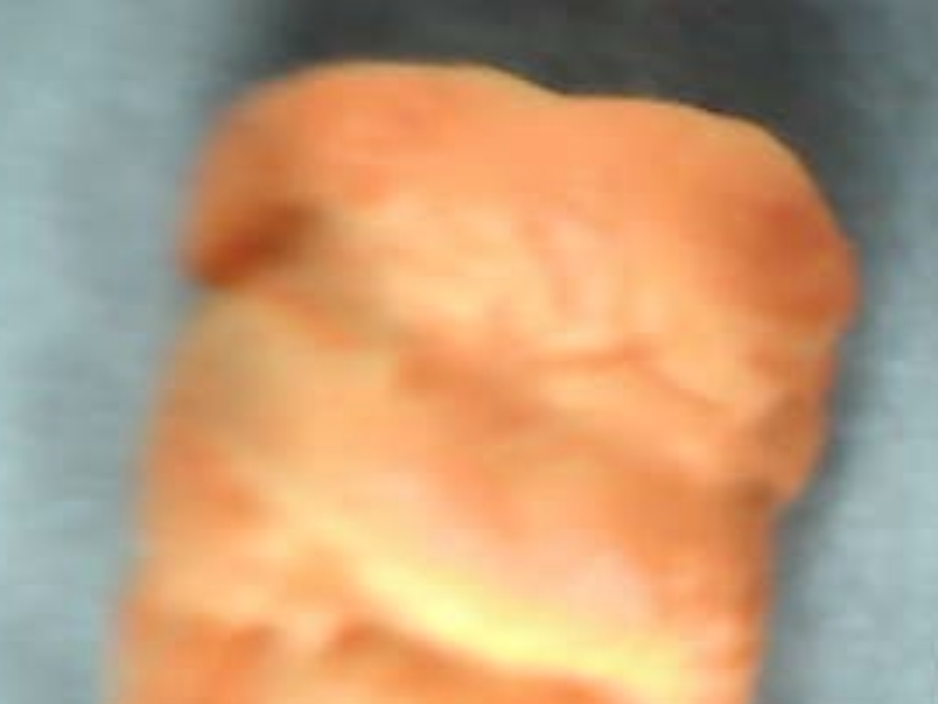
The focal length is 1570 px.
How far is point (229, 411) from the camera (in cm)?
12.9
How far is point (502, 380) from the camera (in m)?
0.123
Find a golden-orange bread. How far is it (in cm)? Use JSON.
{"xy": [488, 436], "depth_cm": 12.2}
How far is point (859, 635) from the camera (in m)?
0.158
